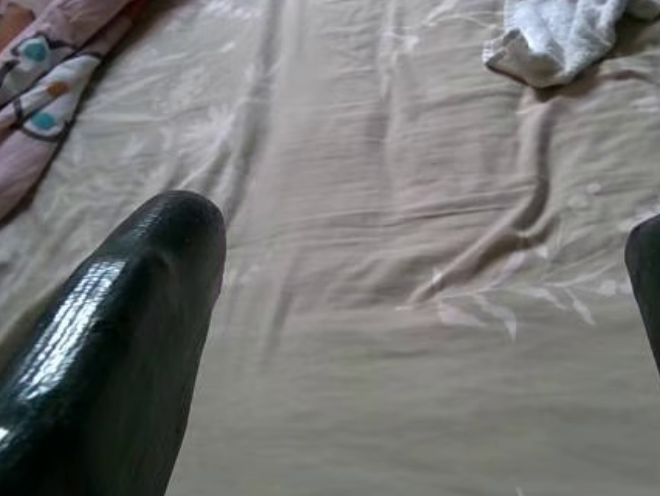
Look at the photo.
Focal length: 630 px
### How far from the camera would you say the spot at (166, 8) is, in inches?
That's 36.8 inches.

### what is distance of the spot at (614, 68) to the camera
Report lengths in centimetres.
About 58.0 centimetres.

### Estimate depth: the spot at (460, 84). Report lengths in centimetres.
It's 64.4 centimetres away.

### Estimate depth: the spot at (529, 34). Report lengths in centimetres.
It's about 61.1 centimetres away.

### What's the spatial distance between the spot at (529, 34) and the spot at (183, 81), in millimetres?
It's about 451 millimetres.

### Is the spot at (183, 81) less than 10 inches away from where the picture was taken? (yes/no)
no

